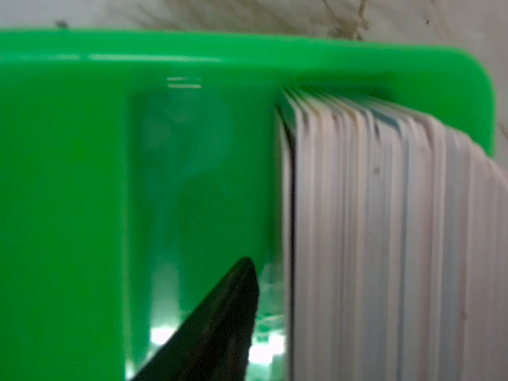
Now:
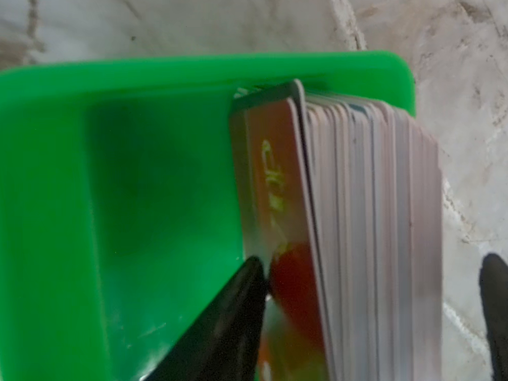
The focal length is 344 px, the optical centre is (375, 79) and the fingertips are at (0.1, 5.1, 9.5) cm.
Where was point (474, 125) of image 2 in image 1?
out of view
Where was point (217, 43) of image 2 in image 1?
[490, 31]
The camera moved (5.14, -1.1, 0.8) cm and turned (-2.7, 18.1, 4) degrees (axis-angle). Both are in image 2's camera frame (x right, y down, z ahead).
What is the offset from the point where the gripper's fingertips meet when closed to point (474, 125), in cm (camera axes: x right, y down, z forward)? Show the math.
Same point in image 1: out of view, so can't triangulate
Depth ≈ 17.7 cm
Right of the camera ≈ 5.1 cm
Down from the camera ≈ 2.2 cm
From the fingertips = (right, down, depth) − fingertips = (5.1, 2.2, 17.7) − (0.1, 5.1, 9.5) = (5.0, -2.9, 8.2) cm
Would closing now pinch that exact spot? no
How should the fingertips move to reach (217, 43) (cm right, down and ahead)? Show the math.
Same point in image 1: (490, 31)
Lens distortion: small
Without the rotation = (490, 31) rotated by (2.7, -18.1, -4) degrees = (374, 13)
Parallax in x = 374 − 217 = 157 px
Pixels from centre = 374 − 375 = -1 px
Depth = (focal length × move right − pixels from centre × move ahead) / parallax = (344 × 5.14 − (-1) × 0.8) / 157 = (1768.16 − (-0.8)) / 157 = 1768.96 / 157 = 11.3 cm
Right of the camera = (x − centre x) × depth / focal length = (217 − 375) × 11.3 / 344 = -5.2 cm
Down from the camera = (y − centre y) × depth / focal length = (43 − 79) × 11.3 / 344 = -1.2 cm
From the fingertips = (right, down, depth) − fingertips = (-5.2, -1.2, 11.3) − (0.1, 5.1, 9.5) = (-5.3, -6.3, 1.8) cm
Would closing now pinch that exact spot? no
